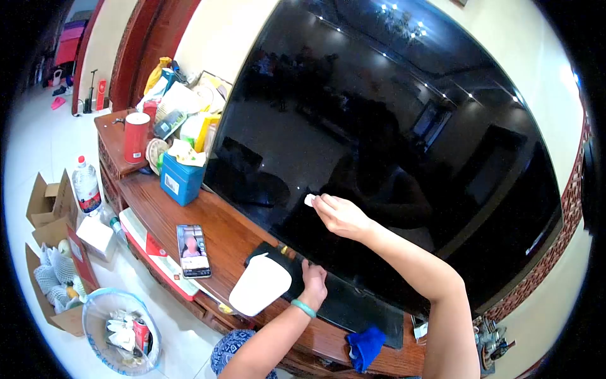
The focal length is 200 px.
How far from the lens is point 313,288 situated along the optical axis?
1.348ft

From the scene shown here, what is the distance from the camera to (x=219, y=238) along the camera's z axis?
1.671 feet

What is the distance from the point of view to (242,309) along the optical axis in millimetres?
368

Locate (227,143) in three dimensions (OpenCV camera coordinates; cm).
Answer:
(-56.4, -34.0, 140.3)

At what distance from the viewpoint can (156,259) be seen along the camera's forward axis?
1.368 feet

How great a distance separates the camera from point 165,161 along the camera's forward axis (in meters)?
0.462

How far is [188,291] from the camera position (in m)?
0.416

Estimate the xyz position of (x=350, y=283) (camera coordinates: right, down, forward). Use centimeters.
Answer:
(15.7, 30.3, 54.8)

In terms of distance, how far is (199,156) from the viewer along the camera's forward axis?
495 millimetres

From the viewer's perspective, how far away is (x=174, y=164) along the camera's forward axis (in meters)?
0.457

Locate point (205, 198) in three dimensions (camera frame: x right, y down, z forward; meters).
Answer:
(-0.321, 0.038, 0.604)

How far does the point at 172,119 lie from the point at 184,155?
0.268m

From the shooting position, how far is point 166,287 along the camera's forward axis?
19.63 inches
